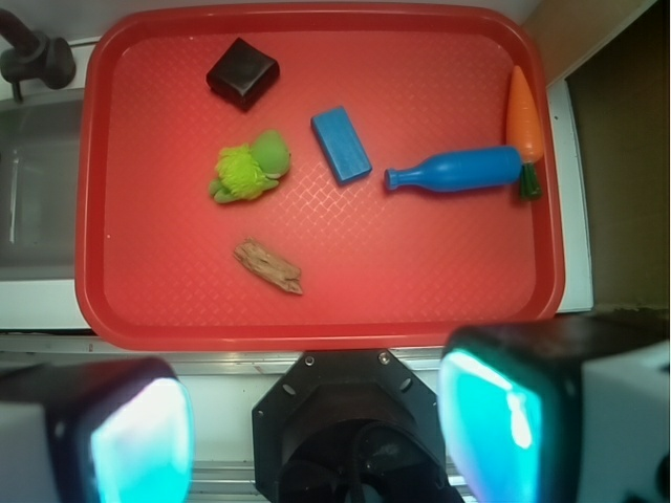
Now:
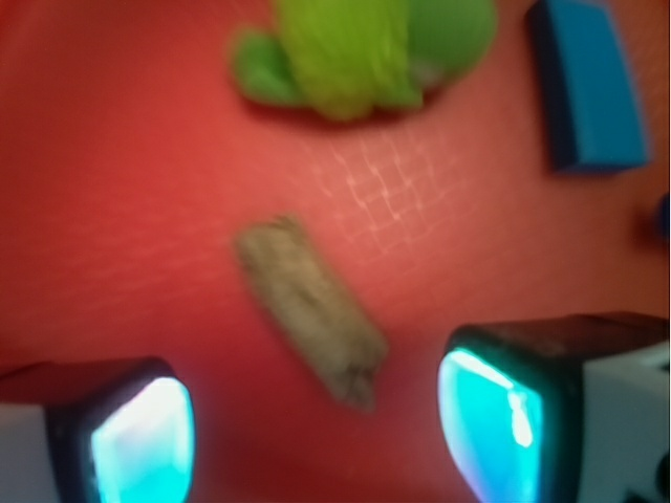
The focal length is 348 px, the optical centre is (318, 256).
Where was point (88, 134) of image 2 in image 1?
[165, 235]
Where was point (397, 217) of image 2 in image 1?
[287, 224]
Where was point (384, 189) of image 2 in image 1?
[279, 216]
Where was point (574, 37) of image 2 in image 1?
[325, 134]
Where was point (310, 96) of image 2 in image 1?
[240, 196]
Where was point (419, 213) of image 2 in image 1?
[295, 219]
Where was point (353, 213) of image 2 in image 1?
[271, 228]
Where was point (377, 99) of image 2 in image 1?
[262, 188]
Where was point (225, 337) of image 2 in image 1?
[242, 289]
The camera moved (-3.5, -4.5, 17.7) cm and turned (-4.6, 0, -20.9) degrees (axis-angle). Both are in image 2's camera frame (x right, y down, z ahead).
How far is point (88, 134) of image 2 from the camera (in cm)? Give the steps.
Same point in image 1: (165, 235)
Lens distortion: too large to triangulate
Estimated depth ≈ 10.8 cm
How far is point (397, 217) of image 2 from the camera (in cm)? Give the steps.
Same point in image 1: (287, 224)
Lens distortion: small
Without the rotation = (287, 224) rotated by (4.6, 0, 20.9) degrees = (305, 187)
Parallax in x = 305 - 397 = -92 px
Pixels from centre = 305 - 318 = -13 px
Depth = (focal length · move right - pixels from centre · move ahead) / parallax = (348 · (-3.5) - (-13) · 17.7) / (-92) = (-1218 - (-230.1)) / (-92) = -987.9 / (-92) = 10.7 cm
